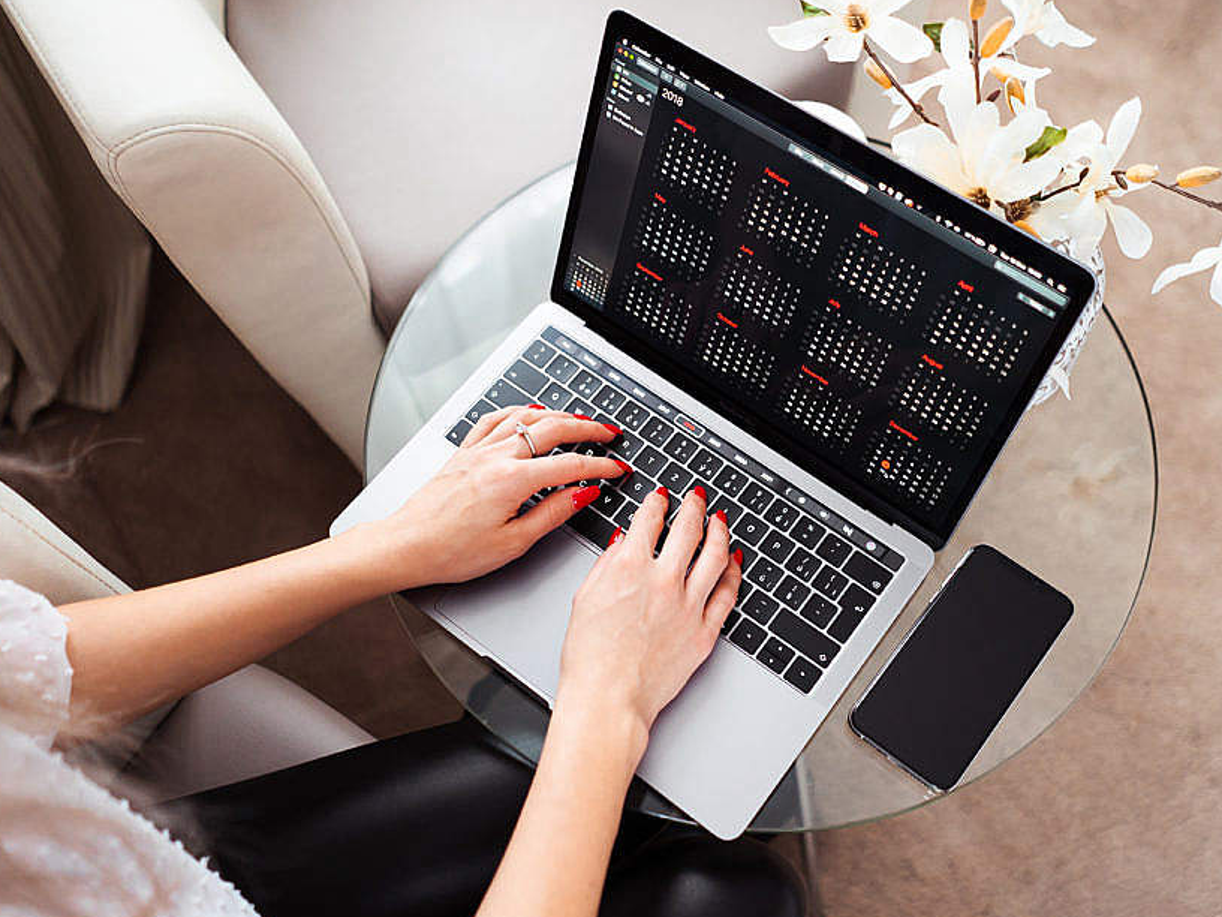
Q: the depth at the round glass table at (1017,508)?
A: Its depth is about 1.061 meters.
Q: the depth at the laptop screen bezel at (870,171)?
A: Its depth is about 0.851 meters.
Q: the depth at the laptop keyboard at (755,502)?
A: Its depth is about 0.983 meters.
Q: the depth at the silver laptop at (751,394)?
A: Its depth is about 0.988 meters.
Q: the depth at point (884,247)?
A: Its depth is about 0.874 meters.
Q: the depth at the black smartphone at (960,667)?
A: Its depth is about 0.973 meters.
